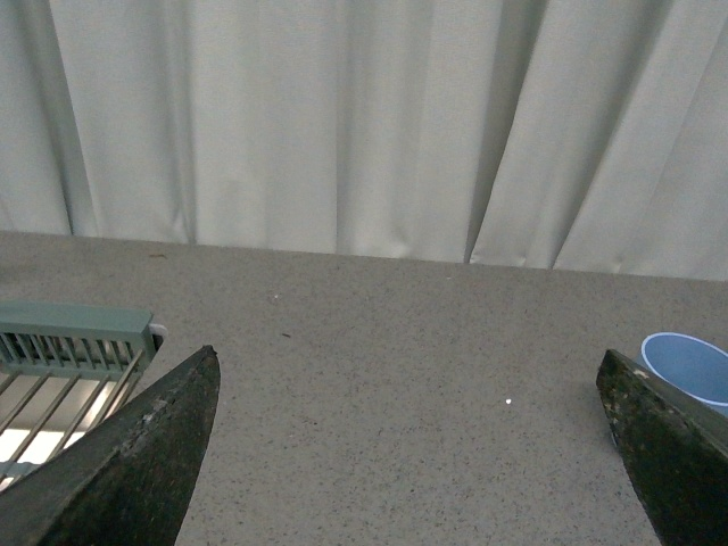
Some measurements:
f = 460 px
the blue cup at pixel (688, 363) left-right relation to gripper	Right
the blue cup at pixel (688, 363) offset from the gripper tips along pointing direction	229 mm
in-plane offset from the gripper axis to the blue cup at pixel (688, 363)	279 mm right, 196 mm down
